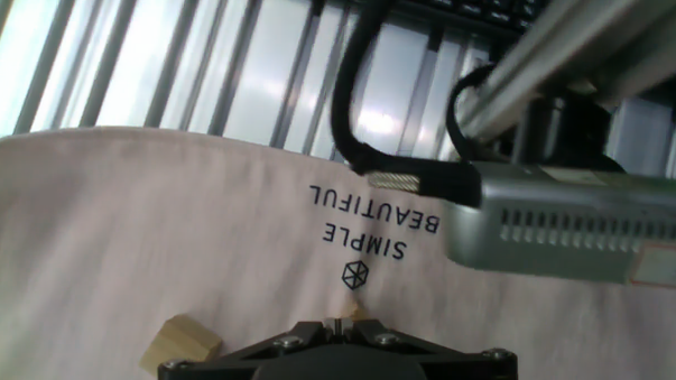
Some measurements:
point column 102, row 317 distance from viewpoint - 0.313 meters
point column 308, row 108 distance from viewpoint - 0.326 meters
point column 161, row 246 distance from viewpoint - 0.316 meters
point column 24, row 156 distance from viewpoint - 0.308 meters
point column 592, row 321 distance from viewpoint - 0.303 meters
